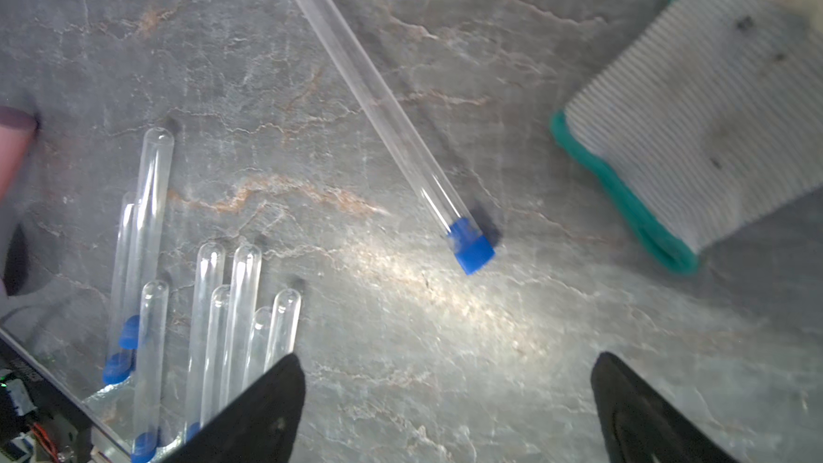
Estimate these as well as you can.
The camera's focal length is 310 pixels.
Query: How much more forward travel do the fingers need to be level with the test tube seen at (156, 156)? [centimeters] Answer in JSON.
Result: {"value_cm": 12.5}
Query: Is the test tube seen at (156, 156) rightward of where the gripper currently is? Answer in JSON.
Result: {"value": false}
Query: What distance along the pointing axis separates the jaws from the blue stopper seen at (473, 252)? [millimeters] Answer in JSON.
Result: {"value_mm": 47}
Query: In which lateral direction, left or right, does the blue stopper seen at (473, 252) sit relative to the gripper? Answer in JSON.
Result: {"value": "right"}
